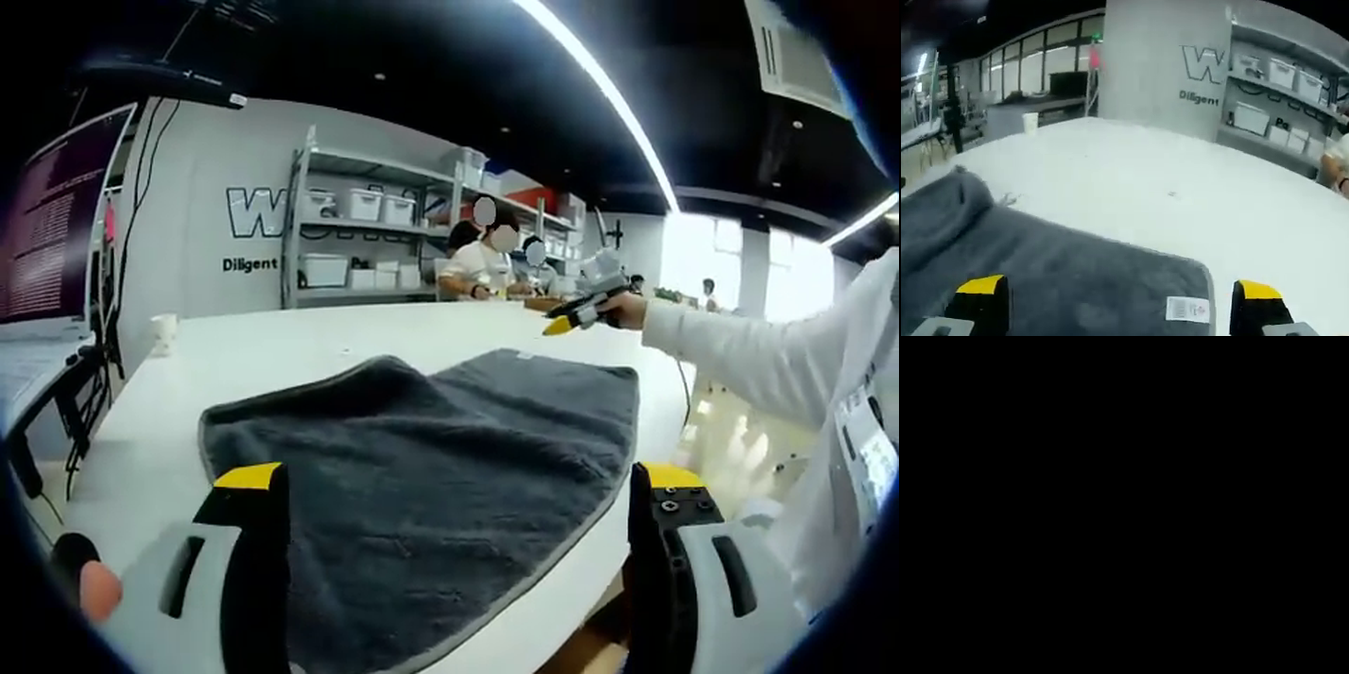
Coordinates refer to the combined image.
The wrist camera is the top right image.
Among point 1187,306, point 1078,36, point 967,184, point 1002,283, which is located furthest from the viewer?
point 1078,36

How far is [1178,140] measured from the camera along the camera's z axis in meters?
0.816

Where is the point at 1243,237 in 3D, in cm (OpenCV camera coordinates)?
(20.8, 11.3, 28.8)

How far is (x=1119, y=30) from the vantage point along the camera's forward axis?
7.477 feet

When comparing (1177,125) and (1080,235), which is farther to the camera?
(1177,125)

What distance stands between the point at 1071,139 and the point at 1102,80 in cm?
220.9

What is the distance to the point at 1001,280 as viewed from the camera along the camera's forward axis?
0.278 ft

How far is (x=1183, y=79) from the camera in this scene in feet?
7.557

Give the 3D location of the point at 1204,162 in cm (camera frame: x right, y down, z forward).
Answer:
(25.6, -2.1, 60.8)

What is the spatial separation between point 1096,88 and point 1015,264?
2.699 m

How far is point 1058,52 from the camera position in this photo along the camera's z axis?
136.20 inches

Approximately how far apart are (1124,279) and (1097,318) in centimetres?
6.0

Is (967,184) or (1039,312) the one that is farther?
(967,184)

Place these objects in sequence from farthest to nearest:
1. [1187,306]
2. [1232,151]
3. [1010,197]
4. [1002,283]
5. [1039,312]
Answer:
[1232,151]
[1010,197]
[1187,306]
[1039,312]
[1002,283]

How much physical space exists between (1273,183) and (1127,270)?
0.587 meters

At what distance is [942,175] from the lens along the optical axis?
39.3 cm

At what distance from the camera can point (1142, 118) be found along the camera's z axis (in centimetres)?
265.2

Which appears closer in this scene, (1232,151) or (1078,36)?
(1232,151)

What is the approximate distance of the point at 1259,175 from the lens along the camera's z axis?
572 mm

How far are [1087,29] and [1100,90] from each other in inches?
61.76

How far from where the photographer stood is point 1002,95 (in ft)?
15.525

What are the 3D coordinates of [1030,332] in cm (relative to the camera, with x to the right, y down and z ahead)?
(-8.8, 15.1, 12.3)

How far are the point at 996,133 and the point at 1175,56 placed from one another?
2537 millimetres
